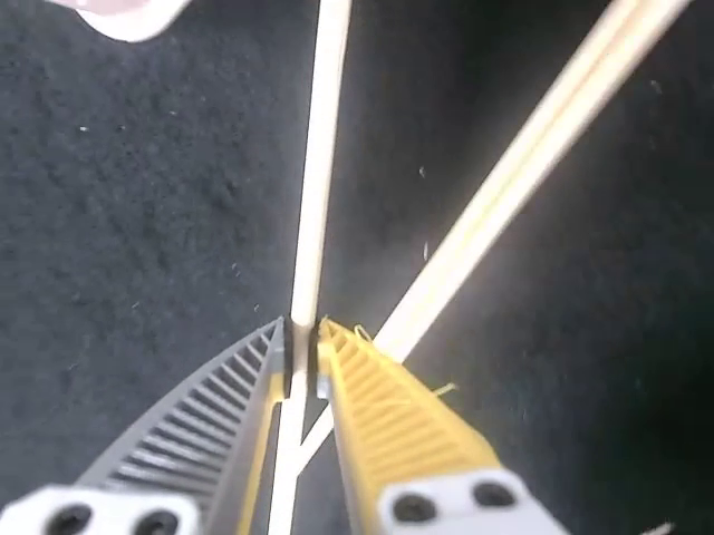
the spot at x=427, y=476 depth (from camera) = 0.079 meters.
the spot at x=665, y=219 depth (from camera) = 0.138 meters.
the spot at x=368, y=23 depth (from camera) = 0.147 meters.
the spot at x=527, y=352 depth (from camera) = 0.154 meters.
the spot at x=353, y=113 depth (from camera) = 0.153 meters.
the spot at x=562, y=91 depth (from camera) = 0.138 meters.
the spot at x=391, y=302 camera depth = 0.161 meters.
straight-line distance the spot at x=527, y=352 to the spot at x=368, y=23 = 0.108 meters.
